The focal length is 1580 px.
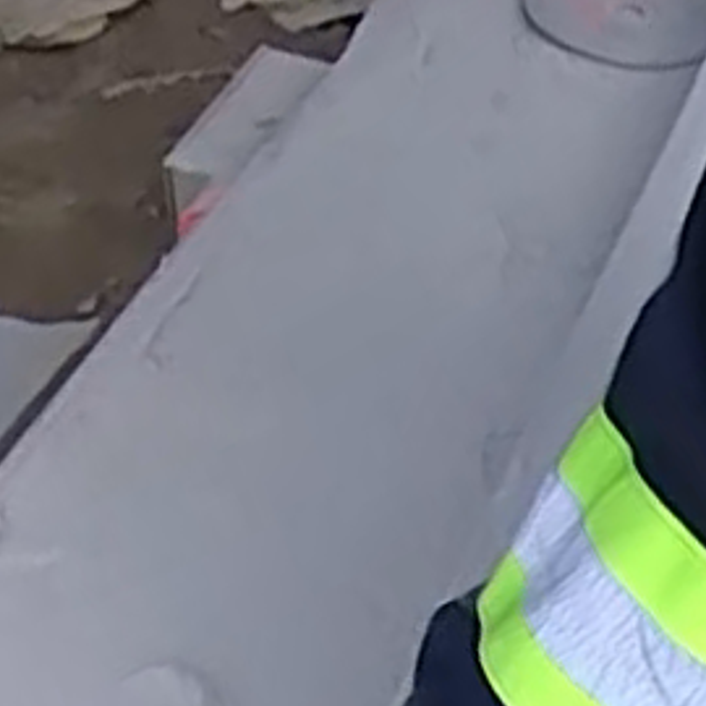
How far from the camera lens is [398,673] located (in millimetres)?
482

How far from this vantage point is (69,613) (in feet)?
1.647

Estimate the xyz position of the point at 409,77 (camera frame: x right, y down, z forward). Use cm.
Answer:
(2.7, -13.3, 76.3)

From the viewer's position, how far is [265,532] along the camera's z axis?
1.749 feet

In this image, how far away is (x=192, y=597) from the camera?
1.657 feet

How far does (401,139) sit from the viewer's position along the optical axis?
0.714 meters

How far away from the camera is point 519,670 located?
0.294 m

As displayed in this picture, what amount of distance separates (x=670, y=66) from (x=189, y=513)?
372 millimetres

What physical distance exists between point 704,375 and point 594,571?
41mm

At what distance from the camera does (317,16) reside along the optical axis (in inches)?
42.20

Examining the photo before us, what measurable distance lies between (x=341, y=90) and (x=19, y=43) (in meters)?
0.361

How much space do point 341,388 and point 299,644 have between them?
5.21 inches

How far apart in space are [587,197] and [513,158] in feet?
0.130

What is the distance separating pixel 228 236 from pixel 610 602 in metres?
0.401

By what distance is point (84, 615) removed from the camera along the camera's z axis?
500 mm

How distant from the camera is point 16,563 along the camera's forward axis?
51.7 cm

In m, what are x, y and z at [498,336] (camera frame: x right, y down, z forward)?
(0.057, -0.007, 0.619)

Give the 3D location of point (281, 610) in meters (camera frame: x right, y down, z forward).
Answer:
(-0.023, 0.082, 0.500)
